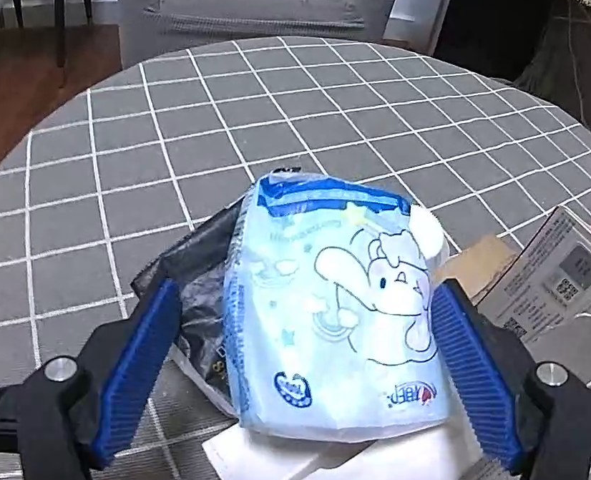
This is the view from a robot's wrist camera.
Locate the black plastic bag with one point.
(x=192, y=254)
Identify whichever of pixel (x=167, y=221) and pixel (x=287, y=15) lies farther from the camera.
pixel (x=287, y=15)
